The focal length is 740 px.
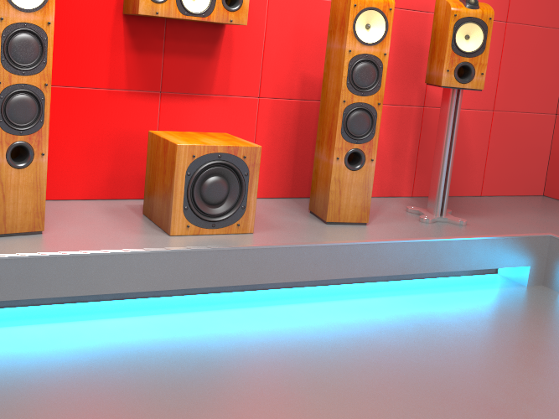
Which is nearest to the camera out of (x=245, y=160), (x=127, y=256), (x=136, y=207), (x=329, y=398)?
(x=329, y=398)

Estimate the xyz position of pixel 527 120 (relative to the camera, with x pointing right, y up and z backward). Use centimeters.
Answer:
(146, 53, -442)

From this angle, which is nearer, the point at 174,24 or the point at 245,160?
the point at 245,160

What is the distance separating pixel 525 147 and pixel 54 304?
116 inches

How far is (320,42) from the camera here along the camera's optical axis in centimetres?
365

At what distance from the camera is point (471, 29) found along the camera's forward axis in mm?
3388

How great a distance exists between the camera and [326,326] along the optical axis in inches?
110

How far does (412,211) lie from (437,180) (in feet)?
0.72

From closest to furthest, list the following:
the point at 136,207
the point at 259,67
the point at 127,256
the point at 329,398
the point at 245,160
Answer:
the point at 329,398 → the point at 127,256 → the point at 245,160 → the point at 136,207 → the point at 259,67

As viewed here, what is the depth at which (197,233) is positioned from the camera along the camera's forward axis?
290 cm

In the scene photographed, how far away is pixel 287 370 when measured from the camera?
2.39 metres

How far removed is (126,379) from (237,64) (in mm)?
1750

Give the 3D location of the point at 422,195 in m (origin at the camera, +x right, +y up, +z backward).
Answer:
(0.80, 0.08, -4.19)

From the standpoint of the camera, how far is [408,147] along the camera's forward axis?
4059mm

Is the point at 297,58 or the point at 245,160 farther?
the point at 297,58

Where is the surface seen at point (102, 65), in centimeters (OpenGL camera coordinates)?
(-77, 63, -318)

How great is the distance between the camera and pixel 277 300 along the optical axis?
3023 mm

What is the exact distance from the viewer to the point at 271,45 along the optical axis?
3.53m

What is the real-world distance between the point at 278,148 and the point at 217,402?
69.8 inches

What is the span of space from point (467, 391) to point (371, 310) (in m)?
0.69

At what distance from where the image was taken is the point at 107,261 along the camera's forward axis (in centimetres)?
257

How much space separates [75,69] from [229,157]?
823mm

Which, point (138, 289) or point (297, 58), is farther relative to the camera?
point (297, 58)
